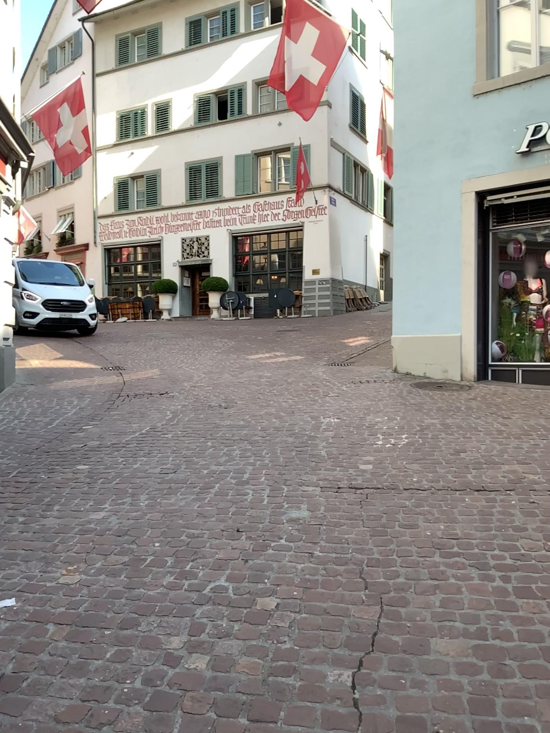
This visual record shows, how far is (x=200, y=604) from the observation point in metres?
2.53

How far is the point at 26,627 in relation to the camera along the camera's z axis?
95.9 inches

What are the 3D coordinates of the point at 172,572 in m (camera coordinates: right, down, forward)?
(-0.48, 0.96, 2.81)

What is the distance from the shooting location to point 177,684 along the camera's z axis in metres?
2.05

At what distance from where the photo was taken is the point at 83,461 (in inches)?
185

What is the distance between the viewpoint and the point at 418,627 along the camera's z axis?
2.31 meters

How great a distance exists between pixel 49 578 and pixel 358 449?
8.22ft

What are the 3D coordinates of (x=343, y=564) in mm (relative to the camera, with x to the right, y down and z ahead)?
(313, 924, 2822)

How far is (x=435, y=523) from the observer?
319 cm

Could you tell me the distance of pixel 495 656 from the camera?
6.97ft

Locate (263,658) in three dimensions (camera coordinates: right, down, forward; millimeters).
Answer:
(-45, 1041, 2158)

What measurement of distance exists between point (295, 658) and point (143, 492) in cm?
201

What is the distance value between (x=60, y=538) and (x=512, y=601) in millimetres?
2249

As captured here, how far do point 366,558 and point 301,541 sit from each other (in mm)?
375

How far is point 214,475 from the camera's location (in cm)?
422

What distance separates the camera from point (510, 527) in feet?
10.2
